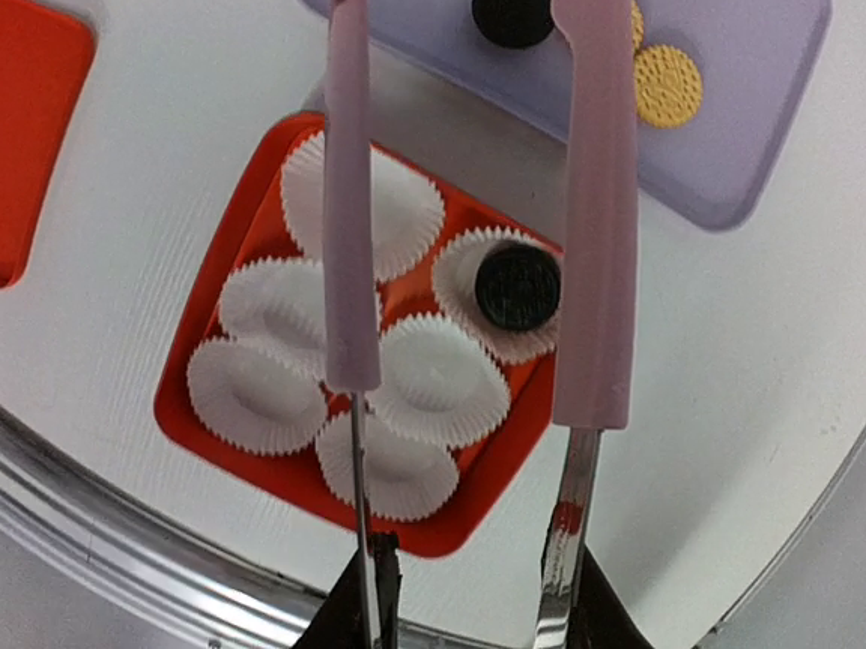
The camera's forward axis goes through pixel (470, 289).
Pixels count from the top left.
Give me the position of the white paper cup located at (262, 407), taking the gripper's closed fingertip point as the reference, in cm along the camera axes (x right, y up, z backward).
(-12.4, -1.9, -19.5)

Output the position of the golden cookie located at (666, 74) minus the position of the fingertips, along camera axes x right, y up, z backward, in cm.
(11.2, 17.4, -16.7)

